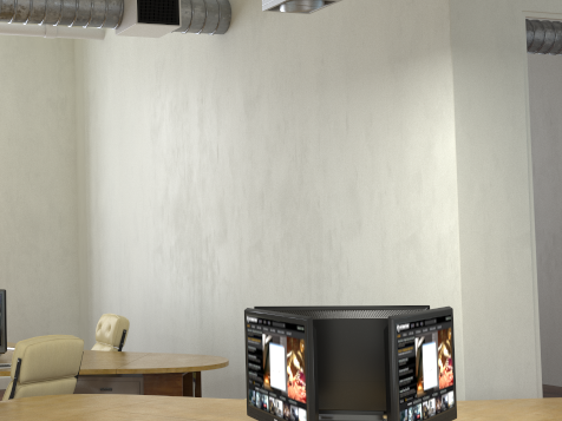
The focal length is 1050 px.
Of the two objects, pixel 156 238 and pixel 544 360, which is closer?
pixel 156 238

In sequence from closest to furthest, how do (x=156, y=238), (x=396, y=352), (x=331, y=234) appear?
(x=396, y=352) → (x=331, y=234) → (x=156, y=238)

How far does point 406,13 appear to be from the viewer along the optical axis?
6980mm

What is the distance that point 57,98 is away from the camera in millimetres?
12490

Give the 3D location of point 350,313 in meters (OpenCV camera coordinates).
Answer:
(0.31, 0.48, 5.05)

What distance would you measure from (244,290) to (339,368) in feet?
12.8

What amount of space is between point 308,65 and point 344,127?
0.68 m

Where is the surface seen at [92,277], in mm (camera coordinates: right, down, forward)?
(-2186, 791, 12083)

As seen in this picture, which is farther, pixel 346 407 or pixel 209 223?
pixel 209 223

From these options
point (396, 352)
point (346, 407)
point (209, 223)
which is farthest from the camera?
point (209, 223)

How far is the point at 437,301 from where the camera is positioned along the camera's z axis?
673 cm

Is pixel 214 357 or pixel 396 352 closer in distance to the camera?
pixel 396 352

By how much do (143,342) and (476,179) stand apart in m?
5.09

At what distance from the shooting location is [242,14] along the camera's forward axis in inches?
350

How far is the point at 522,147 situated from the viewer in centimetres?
684

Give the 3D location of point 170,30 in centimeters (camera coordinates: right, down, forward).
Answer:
(-91, -149, 863)

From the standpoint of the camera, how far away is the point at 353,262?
24.6 feet

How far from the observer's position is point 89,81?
39.9 feet

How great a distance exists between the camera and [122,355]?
8.41 m

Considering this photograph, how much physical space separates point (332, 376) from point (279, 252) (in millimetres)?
3397

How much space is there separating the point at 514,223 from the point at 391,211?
30.6 inches

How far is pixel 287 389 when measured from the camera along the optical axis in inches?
175

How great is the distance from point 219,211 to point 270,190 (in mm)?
930
